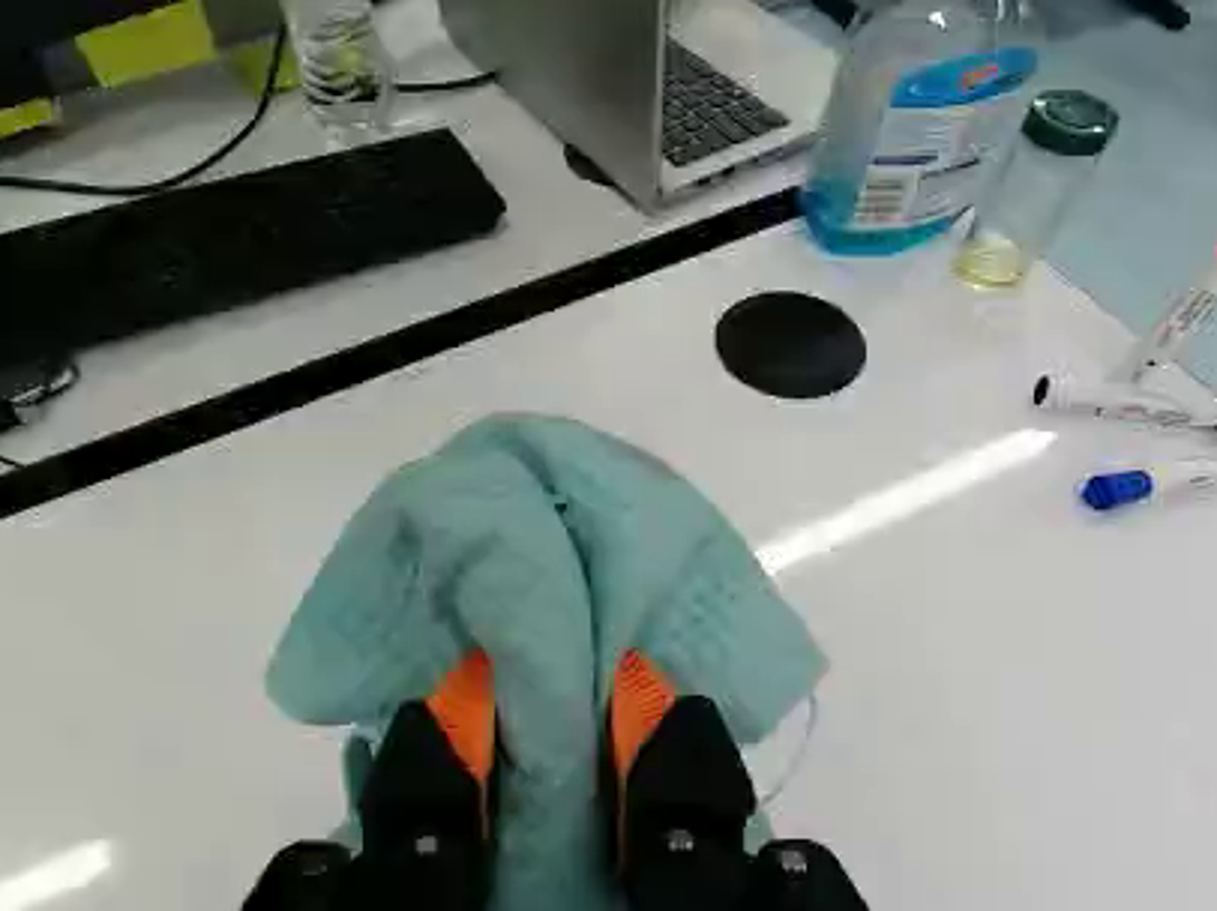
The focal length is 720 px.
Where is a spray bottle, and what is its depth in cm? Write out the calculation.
Position in the image: (924, 61)
Edges: (861, 11), (1035, 66)
Apparent size = sqrt((1035 - 861)**2 + (66 - 11)**2) = 182 px
True size ~ 10.2 cm
Distance from the camera = focal length * true size / apparent size = 720 * 10.2 / 182 = 40.4 cm
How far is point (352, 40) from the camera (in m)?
0.492
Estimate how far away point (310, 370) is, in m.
0.438
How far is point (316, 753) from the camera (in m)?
0.323
